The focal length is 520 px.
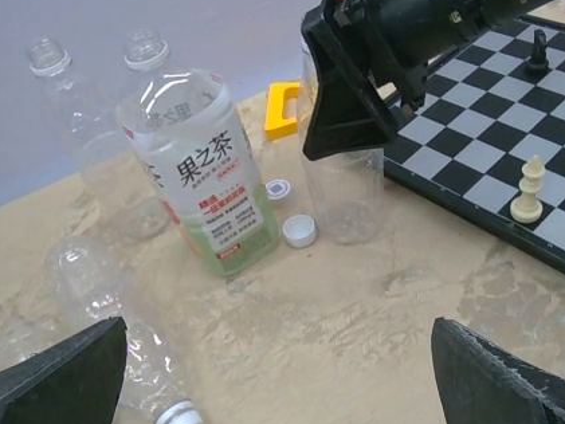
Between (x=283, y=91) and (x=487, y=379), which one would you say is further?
(x=283, y=91)

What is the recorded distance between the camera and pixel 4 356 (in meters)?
0.426

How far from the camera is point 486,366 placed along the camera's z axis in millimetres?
101

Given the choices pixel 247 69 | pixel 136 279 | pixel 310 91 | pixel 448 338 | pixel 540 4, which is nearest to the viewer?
pixel 448 338

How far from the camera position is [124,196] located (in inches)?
20.94

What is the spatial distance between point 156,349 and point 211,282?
10.2 cm

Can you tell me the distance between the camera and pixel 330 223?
1.579 ft

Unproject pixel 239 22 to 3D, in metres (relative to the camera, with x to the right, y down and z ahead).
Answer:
(-0.053, -0.236, 0.669)

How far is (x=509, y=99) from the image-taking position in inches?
21.51

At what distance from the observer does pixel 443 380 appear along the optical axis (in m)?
0.132

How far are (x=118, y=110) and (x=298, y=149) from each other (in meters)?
0.242

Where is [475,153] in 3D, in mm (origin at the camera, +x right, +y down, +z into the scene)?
(188, -56, 502)

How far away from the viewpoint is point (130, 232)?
0.558m

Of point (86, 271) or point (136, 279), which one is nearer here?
point (86, 271)

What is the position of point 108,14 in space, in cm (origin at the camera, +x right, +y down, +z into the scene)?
(-19.6, -22.2, 60.7)

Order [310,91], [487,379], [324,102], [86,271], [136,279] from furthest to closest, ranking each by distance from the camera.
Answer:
[136,279] > [86,271] > [310,91] > [324,102] > [487,379]

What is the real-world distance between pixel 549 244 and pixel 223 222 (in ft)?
0.885

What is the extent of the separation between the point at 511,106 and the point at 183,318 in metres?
0.392

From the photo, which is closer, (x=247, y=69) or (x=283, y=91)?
(x=283, y=91)

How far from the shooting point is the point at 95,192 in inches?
20.81

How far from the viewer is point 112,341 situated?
0.135m

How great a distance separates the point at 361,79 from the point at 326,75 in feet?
0.075
